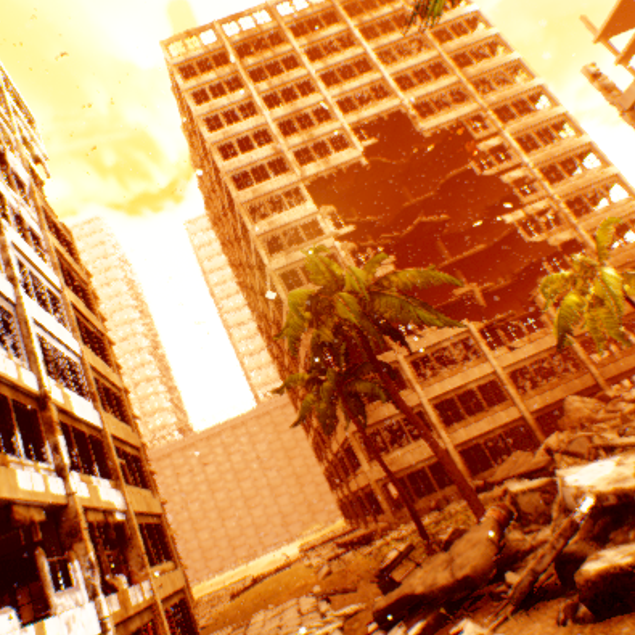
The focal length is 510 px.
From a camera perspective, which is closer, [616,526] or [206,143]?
[616,526]

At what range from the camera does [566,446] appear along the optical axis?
2460 cm

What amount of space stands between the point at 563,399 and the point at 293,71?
1232 inches

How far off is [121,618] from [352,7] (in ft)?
162

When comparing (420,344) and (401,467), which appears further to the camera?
(420,344)

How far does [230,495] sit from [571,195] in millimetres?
55883

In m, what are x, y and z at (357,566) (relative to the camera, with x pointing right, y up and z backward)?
(1.77, -11.95, -24.93)

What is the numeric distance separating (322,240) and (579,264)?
55.7ft

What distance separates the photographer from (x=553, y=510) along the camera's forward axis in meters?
12.4

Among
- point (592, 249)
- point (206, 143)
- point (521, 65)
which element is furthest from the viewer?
point (521, 65)

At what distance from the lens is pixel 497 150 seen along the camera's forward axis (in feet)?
134

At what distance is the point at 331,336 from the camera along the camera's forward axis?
22553 millimetres

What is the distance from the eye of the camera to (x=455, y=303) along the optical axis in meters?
38.9

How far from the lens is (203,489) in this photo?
236 feet

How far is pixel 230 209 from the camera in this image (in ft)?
140

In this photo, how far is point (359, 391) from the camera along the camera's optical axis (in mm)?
20623

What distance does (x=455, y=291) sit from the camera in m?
38.0

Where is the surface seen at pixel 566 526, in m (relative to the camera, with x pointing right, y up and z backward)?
(3.81, -3.28, -8.64)

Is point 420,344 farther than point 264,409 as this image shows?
No

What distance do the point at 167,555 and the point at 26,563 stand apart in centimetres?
608

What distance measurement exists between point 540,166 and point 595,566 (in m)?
37.1

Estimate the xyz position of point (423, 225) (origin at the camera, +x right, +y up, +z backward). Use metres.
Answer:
(7.75, 6.96, -41.02)

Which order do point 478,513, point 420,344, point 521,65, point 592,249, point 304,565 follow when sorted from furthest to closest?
point 521,65, point 592,249, point 420,344, point 304,565, point 478,513
